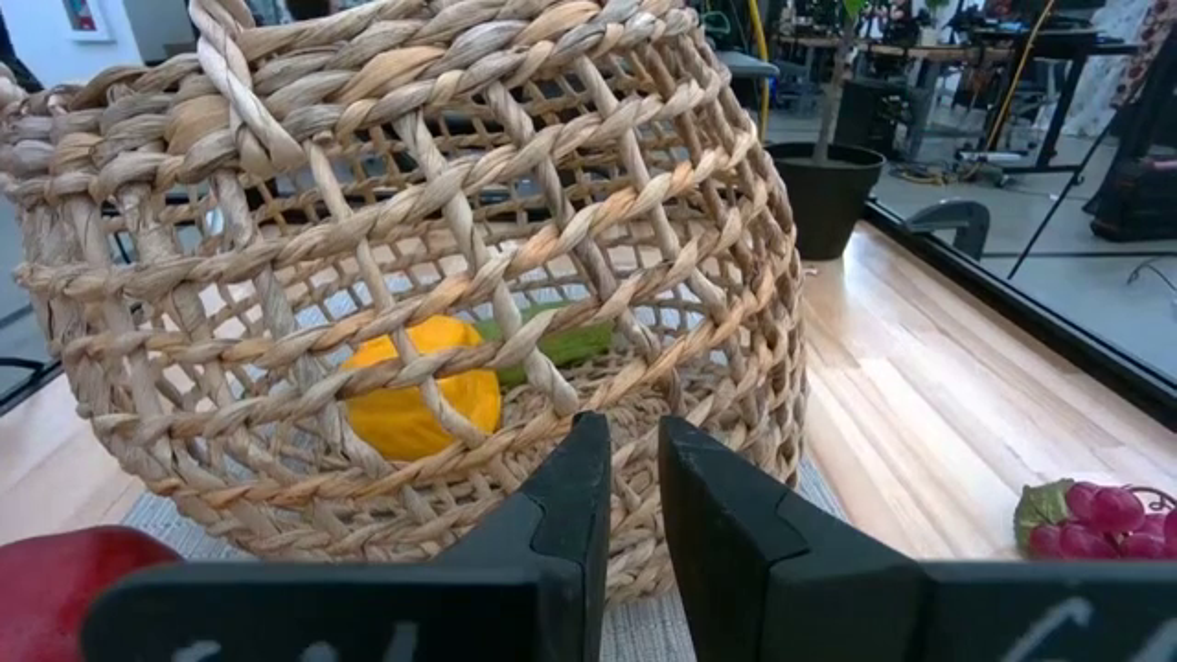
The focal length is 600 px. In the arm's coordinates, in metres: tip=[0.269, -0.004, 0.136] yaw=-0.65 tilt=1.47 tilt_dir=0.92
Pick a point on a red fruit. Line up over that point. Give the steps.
Red fruit: pixel (1085, 545)
Spot straight below the gripper: below the picture
Offset right in the picture: about 0.203 m
Offset up in the picture: about 0.094 m
Picture right, in the arm's axes = (cos(yaw), sin(yaw)) = (cos(-0.65), sin(-0.65)) = (0.796, -0.605)
Picture up, in the arm's axes = (-sin(yaw), cos(yaw)) = (0.605, 0.796)
Move = offset right * picture right + offset up * picture up = 0.203 * (0.796, -0.605) + 0.094 * (0.605, 0.796) = (0.218, -0.048) m
New position = tip + move = (0.269, -0.004) + (0.218, -0.048) = (0.487, -0.052) m
Distance to move = sqrt(0.218^2 + (-0.048)^2) = 0.223 m
Lined up to begin with (within 0.02 m)? 0.223 >= 0.02, so no
